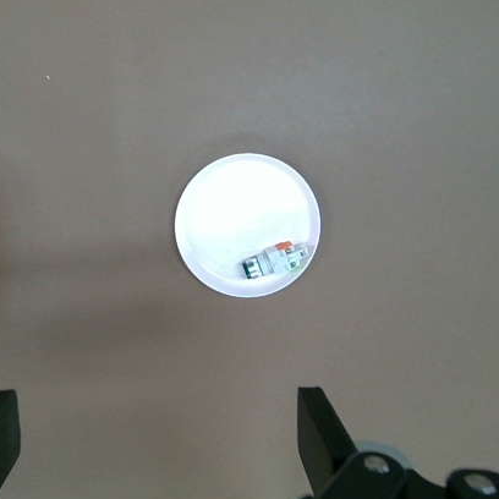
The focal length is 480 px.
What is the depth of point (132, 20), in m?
0.597
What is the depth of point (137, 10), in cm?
59.5
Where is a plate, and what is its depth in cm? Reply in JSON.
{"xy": [248, 203], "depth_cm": 61.3}
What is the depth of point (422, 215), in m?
0.608
